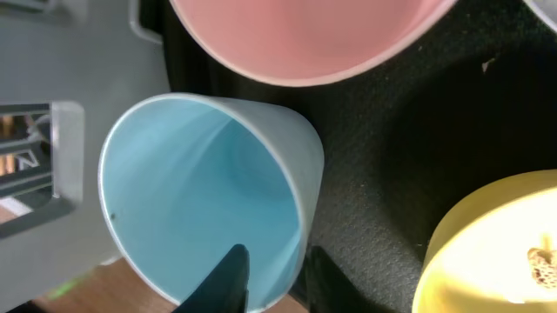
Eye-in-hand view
Operator: What's the z-distance of the spot at pixel <206, 205> from the camera? A rough figure will do.
Robot: Approx. 135 mm
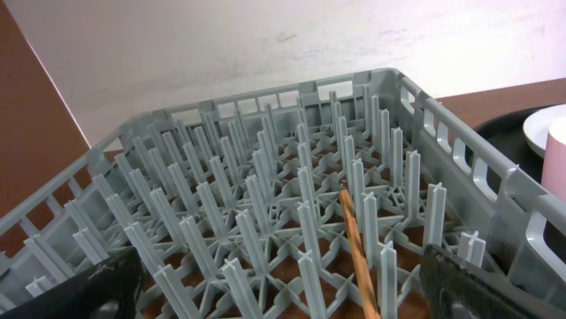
Operator: What's the z-distance of the spot at pixel <455, 49> from the camera? A rough figure will do.
Robot: Approx. 535 mm
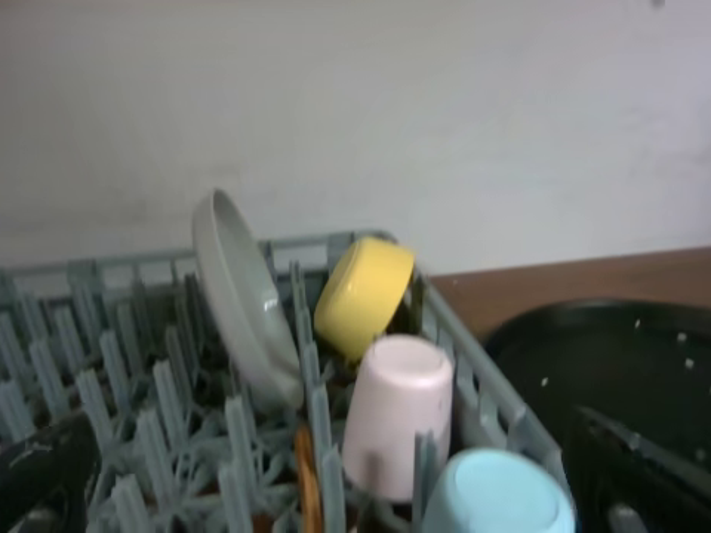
Operator: What's the z-distance of the spot at pixel <217, 215> from the camera? A rough figure will do.
Robot: Approx. 373 mm
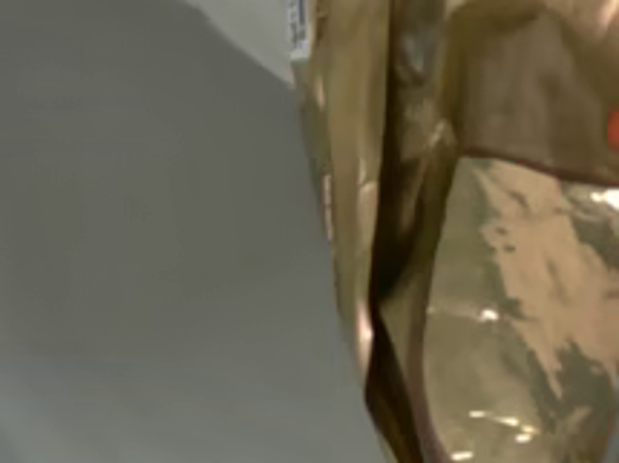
Operator: What's the z-distance of the spot at pixel <76, 421> from the camera? A rough figure will do.
Robot: Approx. 115 mm
